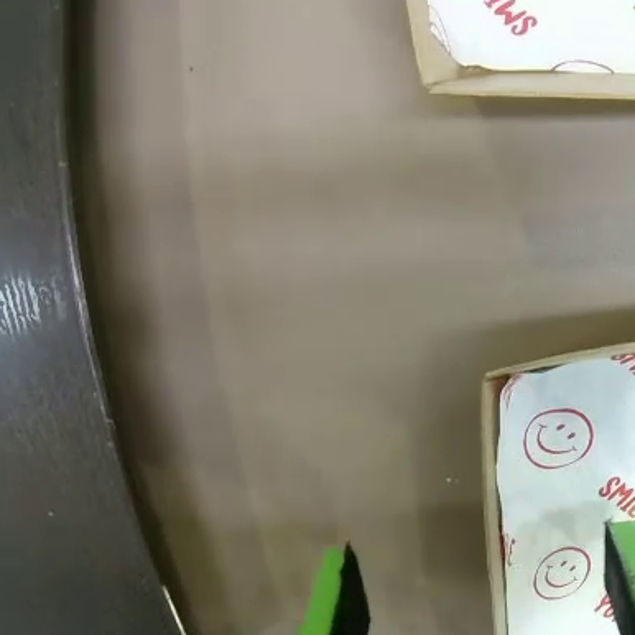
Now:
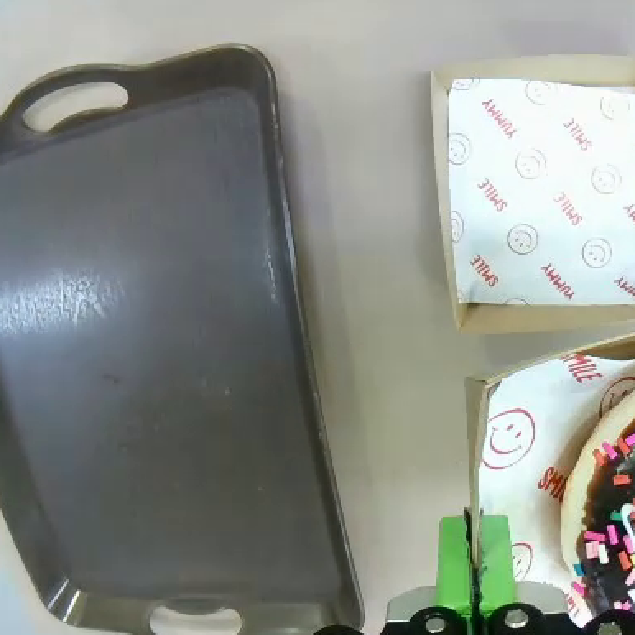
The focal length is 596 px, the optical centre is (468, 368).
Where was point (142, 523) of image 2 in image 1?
out of view
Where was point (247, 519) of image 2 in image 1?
[40, 564]
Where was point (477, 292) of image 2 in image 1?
[487, 45]
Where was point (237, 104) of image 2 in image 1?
out of view
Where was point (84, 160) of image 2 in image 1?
out of view
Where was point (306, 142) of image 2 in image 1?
out of view
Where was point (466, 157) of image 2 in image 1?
out of view
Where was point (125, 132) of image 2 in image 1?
out of view
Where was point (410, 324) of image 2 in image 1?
[323, 130]
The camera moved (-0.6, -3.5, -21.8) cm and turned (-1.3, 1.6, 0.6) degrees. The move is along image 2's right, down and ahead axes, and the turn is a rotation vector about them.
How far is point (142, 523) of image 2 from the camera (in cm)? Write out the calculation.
Match in image 1: out of view, so can't triangulate
Depth ~ 38.2 cm
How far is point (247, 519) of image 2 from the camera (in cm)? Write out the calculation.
Match in image 1: (40, 564)
Lens distortion: too large to triangulate
Depth ~ 38.2 cm
